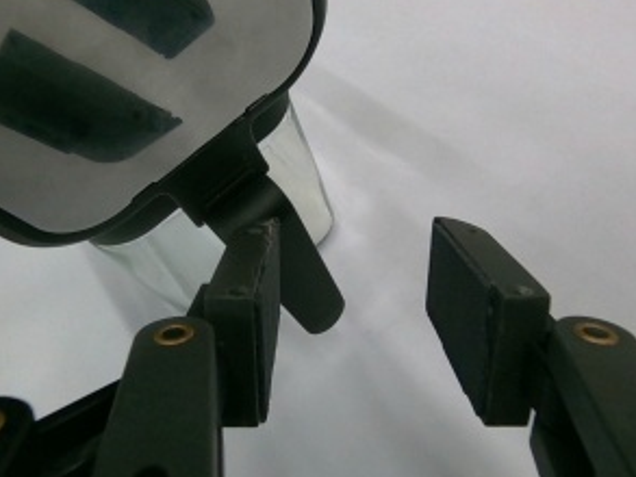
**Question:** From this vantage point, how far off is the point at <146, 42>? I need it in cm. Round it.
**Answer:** 7 centimeters

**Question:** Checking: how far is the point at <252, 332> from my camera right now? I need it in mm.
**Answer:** 72 millimeters

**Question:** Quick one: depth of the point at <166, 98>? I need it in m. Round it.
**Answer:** 0.08 meters

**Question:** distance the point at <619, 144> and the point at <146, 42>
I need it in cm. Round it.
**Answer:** 18 centimeters

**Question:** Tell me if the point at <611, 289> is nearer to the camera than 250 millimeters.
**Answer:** Yes

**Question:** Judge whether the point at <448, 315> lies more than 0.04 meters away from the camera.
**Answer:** Yes

